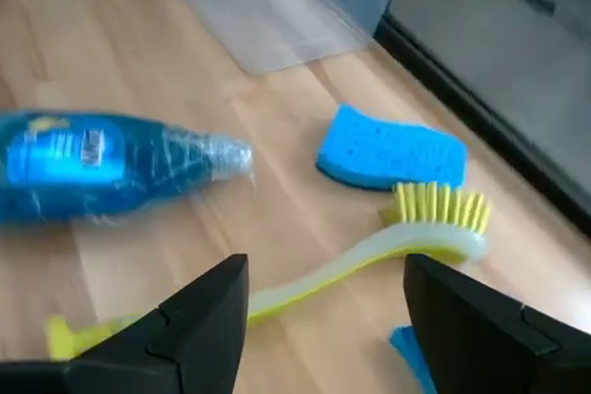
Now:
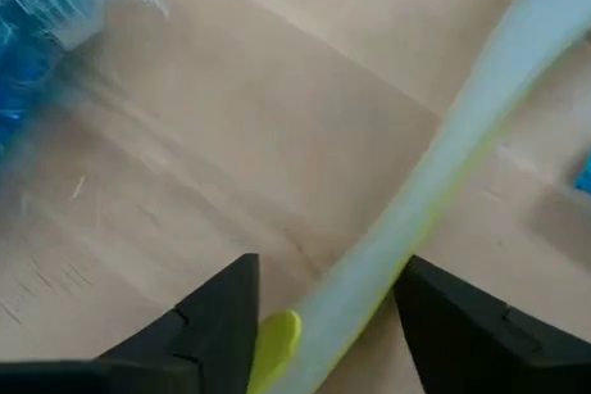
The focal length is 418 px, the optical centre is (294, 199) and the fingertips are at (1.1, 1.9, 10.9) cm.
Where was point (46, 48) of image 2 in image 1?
[207, 175]
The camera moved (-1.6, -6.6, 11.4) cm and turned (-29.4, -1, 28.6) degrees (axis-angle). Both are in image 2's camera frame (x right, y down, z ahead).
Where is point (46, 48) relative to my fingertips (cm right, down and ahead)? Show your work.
Match in image 1: (207, 175)
Lens distortion: small
With the camera's turn undone = (207, 175) rotated by (29.4, 1, -28.6) degrees = (143, -3)
Disparity in x = 143 - 46 = 97 px
Pixels from centre = 143 - 294 = -151 px
Depth = (focal length × move right - pixels from centre × move ahead) / disparity = (418 × (-1.6) - (-151) × 11.4) / 97 = (-668.8 - (-1721.4)) / 97 = 1052.6 / 97 = 10.9 cm
Right of the camera = (x - centre x) × depth / focal length = (46 - 294) × 10.9 / 418 = -6.5 cm
Down from the camera = (y - centre y) × depth / focal length = (48 - 199) × 10.9 / 418 = -3.9 cm
From the fingertips = (right, down, depth) - fingertips = (-6.5, -3.9, 10.9) - (1.1, 1.9, 10.9) = (-7.6, -5.8, 0.0) cm
Would the fingertips close on that exact spot? no
